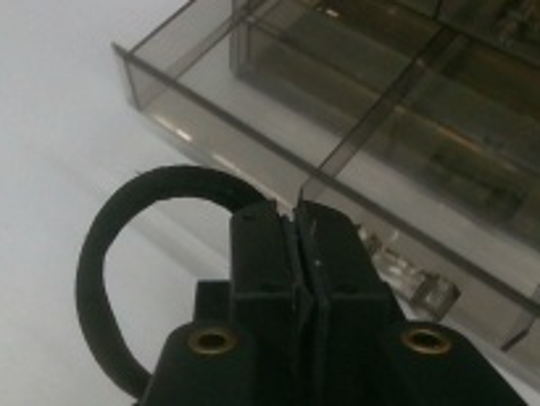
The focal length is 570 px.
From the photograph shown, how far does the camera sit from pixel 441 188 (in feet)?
0.78

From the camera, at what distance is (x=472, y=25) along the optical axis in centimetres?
18.0

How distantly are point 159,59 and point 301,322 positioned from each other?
0.14 meters

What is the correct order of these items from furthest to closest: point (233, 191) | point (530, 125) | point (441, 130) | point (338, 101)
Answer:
point (338, 101) → point (441, 130) → point (530, 125) → point (233, 191)

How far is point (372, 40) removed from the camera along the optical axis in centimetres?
20.8

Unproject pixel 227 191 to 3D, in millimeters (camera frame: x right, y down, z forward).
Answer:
(-8, -2, 105)

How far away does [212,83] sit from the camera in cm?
26.7

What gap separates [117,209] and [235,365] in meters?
0.04

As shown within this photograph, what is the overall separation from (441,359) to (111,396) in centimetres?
14.3

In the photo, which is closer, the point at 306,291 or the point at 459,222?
the point at 306,291

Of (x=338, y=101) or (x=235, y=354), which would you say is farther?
(x=338, y=101)

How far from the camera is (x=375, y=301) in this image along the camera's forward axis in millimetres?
78

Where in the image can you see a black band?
(106,262)

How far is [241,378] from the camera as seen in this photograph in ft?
0.21

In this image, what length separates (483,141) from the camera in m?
0.21

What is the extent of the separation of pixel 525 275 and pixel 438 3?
0.343 feet

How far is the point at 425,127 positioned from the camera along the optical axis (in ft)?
0.72

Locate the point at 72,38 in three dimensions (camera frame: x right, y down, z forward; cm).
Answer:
(-9.9, -8.2, 28.0)
